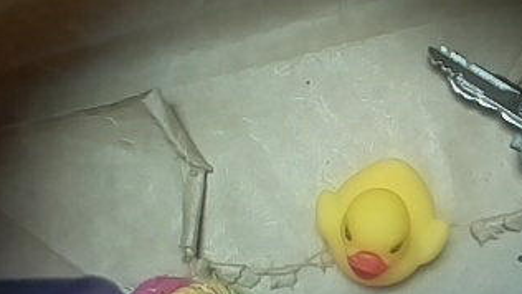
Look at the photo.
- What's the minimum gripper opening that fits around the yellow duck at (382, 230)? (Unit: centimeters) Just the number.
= 3.0
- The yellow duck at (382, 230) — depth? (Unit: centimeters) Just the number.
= 13.4
